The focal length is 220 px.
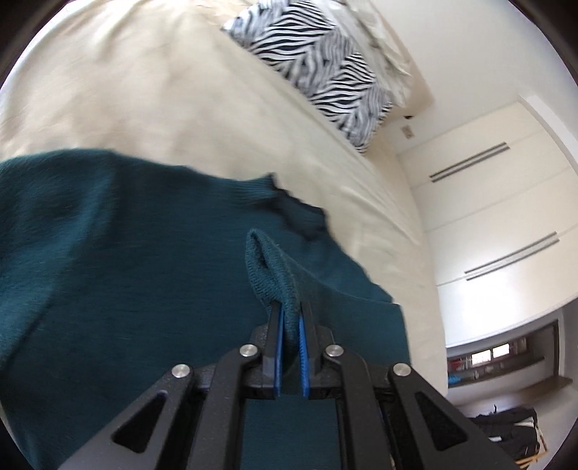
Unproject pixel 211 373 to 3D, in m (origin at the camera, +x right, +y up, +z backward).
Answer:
(-0.028, -0.044, -0.067)

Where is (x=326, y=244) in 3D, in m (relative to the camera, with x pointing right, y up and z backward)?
(0.046, 0.007, -0.277)

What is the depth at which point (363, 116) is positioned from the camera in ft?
1.88

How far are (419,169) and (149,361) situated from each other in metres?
2.42

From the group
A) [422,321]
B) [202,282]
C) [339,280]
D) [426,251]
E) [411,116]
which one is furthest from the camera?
[411,116]

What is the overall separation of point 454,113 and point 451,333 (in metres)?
2.05

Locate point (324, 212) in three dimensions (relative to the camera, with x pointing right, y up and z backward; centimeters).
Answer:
(4.5, 4.9, -28.0)

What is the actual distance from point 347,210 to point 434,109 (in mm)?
2101

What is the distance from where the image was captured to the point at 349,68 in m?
0.47

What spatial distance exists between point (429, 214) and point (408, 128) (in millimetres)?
895

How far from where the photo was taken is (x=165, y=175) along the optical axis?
0.14m

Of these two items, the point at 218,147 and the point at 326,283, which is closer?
the point at 218,147

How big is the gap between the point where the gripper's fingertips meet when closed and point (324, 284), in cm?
13.0

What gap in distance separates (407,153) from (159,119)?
2.49m

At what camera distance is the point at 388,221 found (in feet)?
1.82

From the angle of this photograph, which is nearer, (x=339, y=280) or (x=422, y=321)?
(x=339, y=280)

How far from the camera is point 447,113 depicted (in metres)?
1.45

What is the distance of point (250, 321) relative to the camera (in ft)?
0.55

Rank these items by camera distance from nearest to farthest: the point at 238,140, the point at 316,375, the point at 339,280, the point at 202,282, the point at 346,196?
the point at 316,375 → the point at 202,282 → the point at 238,140 → the point at 339,280 → the point at 346,196

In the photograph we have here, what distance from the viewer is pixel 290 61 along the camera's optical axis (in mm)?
414

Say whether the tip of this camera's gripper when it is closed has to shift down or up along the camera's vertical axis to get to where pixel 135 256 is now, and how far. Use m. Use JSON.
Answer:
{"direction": "up", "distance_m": 0.031}

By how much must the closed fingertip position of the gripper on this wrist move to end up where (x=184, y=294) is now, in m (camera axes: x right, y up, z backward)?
(-0.069, 0.006, -0.002)

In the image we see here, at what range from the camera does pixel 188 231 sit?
0.15 m

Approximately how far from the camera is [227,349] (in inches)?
5.63

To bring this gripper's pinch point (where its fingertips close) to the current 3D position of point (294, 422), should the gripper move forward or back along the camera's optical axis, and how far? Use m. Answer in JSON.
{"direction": "forward", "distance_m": 0.026}

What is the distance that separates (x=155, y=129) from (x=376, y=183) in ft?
2.03
